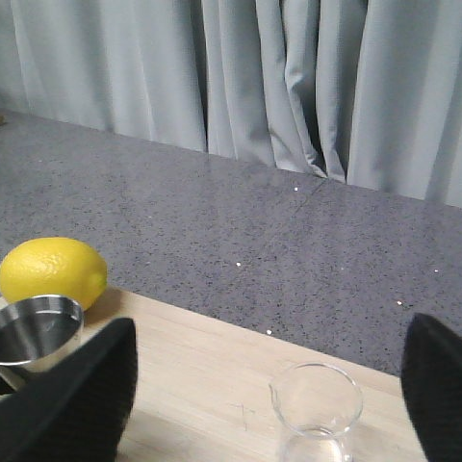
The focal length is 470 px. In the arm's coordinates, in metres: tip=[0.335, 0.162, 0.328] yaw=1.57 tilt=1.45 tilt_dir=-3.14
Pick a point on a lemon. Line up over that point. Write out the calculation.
Lemon: pixel (65, 267)
Where the gripper would land: below the image
Gap right in the image: about -0.160 m
Gap up in the image: about 0.212 m
Image right, in the arm's axes = (cos(yaw), sin(yaw)) = (cos(1.57), sin(1.57)) = (0.001, 1.000)
Image up, in the arm's axes = (-sin(yaw), cos(yaw)) = (-1.000, 0.001)
Move = gap right * image right + gap up * image up = -0.160 * (0.001, 1.000) + 0.212 * (-1.000, 0.001) = (-0.212, -0.160) m
Target = tip + move = (0.335, 0.162) + (-0.212, -0.160) = (0.123, 0.002) m
Length of the move = sqrt((-0.212)^2 + (-0.160)^2) = 0.266 m
Lined up already (within 0.02 m)? 0.266 >= 0.02, so no
